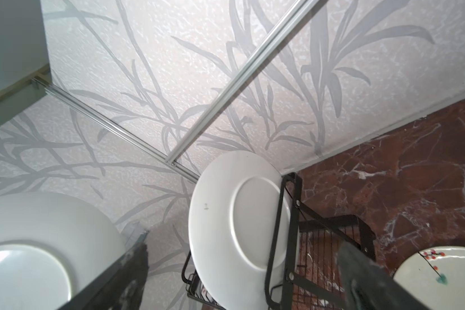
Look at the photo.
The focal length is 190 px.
The gripper's remaining advance to be level with the lettered plate at pixel [234, 229] is 10 centimeters.
Relative to the jaws, the side-to-side position of the lettered plate at pixel [234, 229] is 1 centimeter left.
